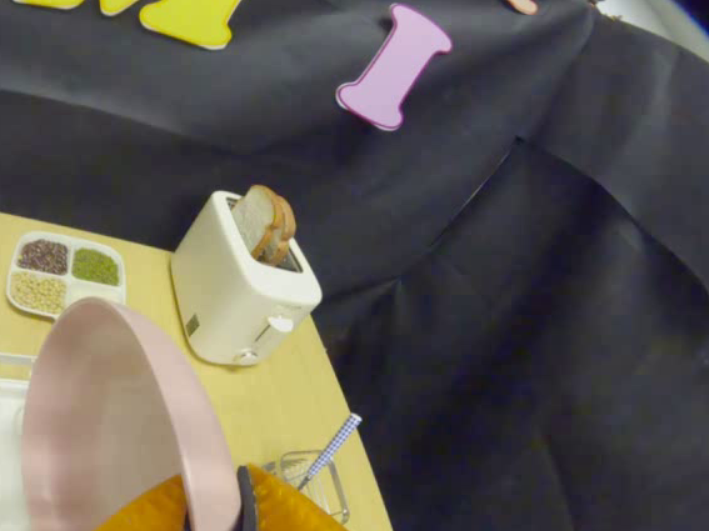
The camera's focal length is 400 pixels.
How far away from the viewer does the pink plate at x=111, y=442 sit?
a) 85 centimetres
b) 18 centimetres
c) 39 centimetres
=> b
Does the camera see point x=124, y=239 at a greater distance than the toaster at x=236, y=292?
a) No
b) Yes
=> b
Could you tell me how far apart the toaster at x=236, y=292 and point x=1, y=305 really are?
a) 10 centimetres
b) 17 centimetres
c) 5 centimetres
d) 30 centimetres
=> d
When you look at this picture and think about how far things are from the camera, which would you say is nearer, point x=259, y=289 or point x=63, y=384?
a) point x=63, y=384
b) point x=259, y=289
=> a
